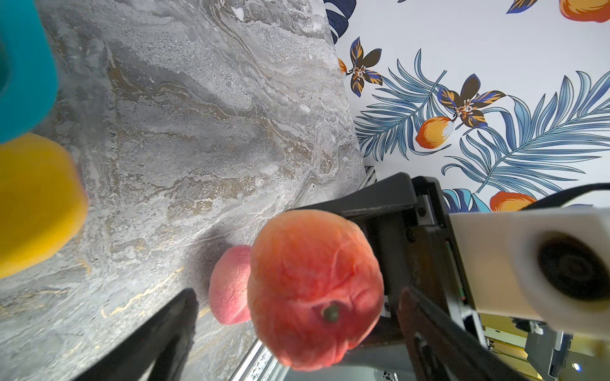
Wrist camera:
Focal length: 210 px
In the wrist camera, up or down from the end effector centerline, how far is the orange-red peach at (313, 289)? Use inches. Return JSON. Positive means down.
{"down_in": -0.5}

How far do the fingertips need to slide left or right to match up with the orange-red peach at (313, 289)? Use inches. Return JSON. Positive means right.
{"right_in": 0.2}

